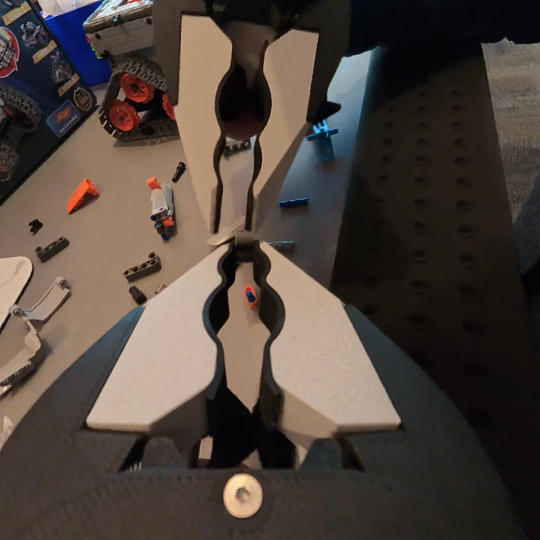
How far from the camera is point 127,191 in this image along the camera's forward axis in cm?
33.4

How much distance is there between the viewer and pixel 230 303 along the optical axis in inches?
8.83

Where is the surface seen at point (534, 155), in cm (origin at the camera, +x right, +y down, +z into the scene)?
(97.6, -42.4, 127.1)

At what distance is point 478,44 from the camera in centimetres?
31.2

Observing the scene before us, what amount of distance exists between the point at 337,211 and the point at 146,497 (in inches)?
9.25

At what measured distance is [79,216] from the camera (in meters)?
0.326

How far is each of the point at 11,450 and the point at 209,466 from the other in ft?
0.438

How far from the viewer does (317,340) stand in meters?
0.084

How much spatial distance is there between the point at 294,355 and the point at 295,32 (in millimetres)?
154

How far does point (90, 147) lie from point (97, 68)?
205mm

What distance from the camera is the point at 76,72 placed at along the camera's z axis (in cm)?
44.4

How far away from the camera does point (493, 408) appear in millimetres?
142

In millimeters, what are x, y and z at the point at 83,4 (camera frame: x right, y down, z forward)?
(-278, -390, 451)

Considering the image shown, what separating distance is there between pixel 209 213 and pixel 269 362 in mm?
104

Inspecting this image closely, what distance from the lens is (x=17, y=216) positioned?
353 millimetres

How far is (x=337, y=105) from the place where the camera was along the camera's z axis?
274mm

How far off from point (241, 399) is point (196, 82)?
171 mm

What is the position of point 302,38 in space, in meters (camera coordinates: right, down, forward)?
(0.014, -0.110, 0.154)
